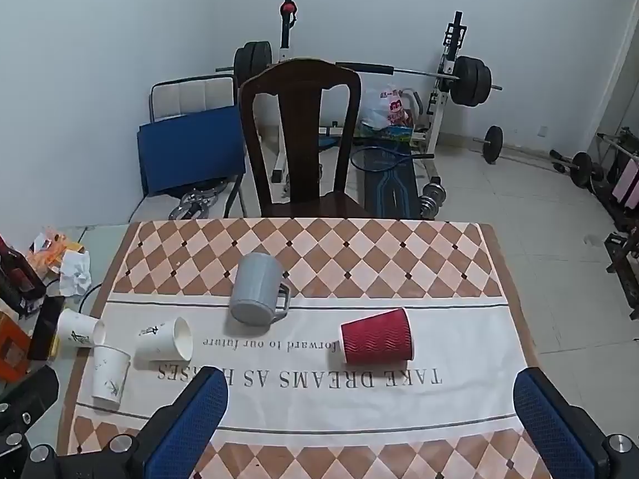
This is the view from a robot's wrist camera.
After a left-right flip of the image, is the red ribbed paper cup at (376,338) to the right or left of the grey mug?
A) left
B) right
A

Were the red ribbed paper cup at (376,338) and the grey mug swapped, would the camera then see the grey mug to the left or right of the red ribbed paper cup at (376,338)?
A) right
B) left
A

